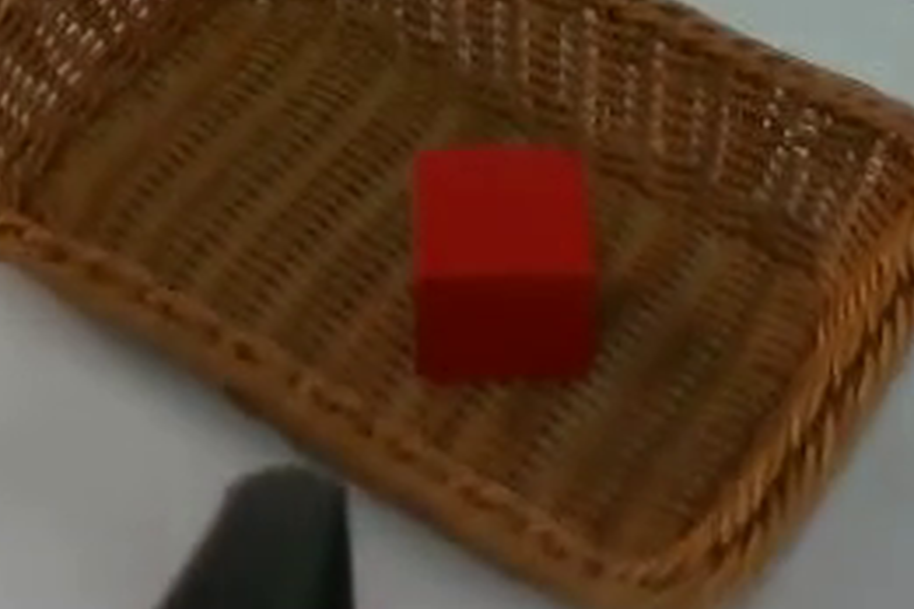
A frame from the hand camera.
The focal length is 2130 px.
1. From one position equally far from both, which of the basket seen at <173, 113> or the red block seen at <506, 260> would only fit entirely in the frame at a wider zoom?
The basket.
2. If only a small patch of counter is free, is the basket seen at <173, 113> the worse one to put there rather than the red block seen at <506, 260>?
Yes.
